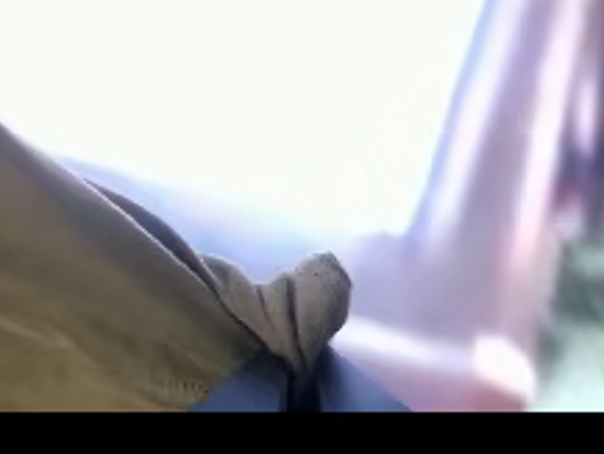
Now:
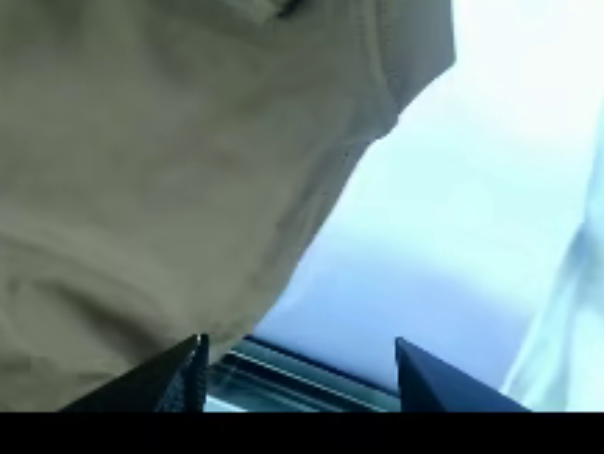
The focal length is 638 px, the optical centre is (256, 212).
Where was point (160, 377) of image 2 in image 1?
on the gripper
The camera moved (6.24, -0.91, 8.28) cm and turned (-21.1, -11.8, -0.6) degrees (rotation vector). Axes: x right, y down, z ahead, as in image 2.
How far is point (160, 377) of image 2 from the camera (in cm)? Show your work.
Same point in image 1: it moves with the camera, so can't triangulate
Depth ≈ 15.6 cm
